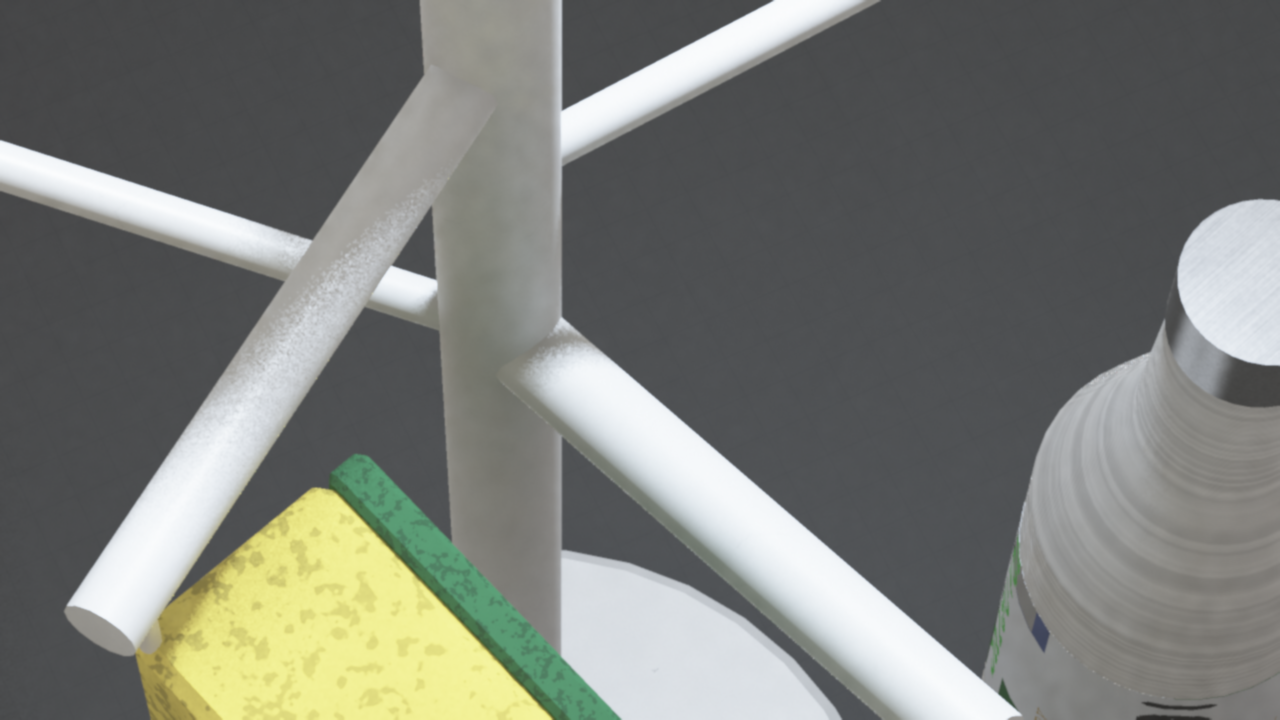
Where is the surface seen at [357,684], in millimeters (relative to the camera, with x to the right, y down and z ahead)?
(-35, 41, 555)

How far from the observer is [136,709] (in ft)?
3.070

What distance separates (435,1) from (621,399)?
0.100 m

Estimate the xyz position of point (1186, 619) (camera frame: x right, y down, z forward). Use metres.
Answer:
(0.097, 0.046, 0.790)

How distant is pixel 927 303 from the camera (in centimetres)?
97.8

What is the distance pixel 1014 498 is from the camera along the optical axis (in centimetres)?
95.9

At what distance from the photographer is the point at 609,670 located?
36.46 inches

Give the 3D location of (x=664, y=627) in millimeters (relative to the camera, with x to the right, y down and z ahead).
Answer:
(5, 56, 930)

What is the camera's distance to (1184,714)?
82.5cm

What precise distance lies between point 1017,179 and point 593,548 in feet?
0.426

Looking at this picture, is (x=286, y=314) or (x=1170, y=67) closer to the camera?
(x=286, y=314)

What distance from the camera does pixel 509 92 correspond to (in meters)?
0.568

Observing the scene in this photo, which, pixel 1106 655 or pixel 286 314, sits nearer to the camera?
pixel 286 314

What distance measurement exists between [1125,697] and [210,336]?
0.246 m

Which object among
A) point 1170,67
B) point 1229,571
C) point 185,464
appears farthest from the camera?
point 1170,67

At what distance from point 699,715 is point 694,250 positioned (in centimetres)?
11.5

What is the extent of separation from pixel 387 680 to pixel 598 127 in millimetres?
91

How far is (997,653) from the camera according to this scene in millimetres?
872

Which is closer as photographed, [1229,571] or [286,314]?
[286,314]

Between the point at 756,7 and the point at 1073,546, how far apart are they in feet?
0.807

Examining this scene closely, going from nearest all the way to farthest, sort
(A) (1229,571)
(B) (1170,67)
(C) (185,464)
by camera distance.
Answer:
(C) (185,464)
(A) (1229,571)
(B) (1170,67)

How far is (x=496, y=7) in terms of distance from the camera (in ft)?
1.794

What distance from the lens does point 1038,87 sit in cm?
100.1
